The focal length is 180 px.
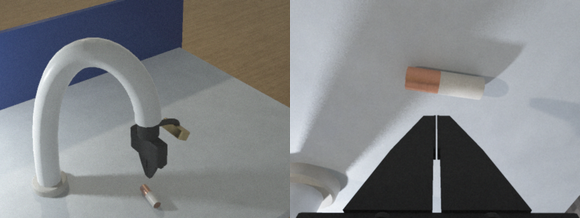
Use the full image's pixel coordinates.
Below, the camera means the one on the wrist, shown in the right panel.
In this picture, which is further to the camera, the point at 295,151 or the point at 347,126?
the point at 295,151

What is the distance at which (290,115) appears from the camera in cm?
20.2

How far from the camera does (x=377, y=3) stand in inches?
5.49

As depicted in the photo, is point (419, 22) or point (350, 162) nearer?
point (419, 22)

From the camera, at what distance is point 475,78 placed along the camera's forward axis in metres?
0.161

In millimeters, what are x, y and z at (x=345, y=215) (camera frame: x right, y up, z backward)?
(-32, -38, -63)

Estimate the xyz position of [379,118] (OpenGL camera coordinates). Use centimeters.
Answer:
(-6.3, -1.0, -20.2)

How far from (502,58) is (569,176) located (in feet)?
0.706

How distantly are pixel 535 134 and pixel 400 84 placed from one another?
168 millimetres

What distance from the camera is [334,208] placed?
31.7cm

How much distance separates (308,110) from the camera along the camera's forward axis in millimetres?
198

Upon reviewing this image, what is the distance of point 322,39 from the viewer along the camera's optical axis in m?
0.155

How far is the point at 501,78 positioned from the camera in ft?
0.570

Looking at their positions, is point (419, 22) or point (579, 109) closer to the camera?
point (419, 22)

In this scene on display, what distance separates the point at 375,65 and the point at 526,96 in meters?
0.154

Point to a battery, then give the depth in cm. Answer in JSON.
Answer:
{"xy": [444, 83], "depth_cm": 15.6}

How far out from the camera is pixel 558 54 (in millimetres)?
160

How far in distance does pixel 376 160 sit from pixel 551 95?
0.735ft
